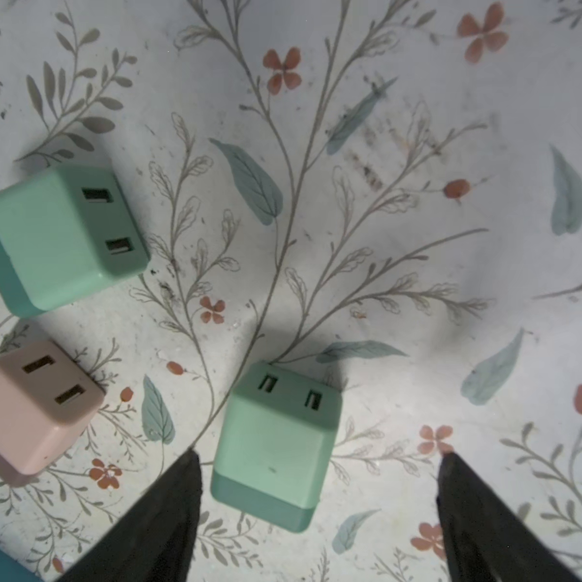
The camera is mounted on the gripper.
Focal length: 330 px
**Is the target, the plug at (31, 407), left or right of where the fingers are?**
Left

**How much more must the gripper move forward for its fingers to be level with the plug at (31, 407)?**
Roughly 0.036 m

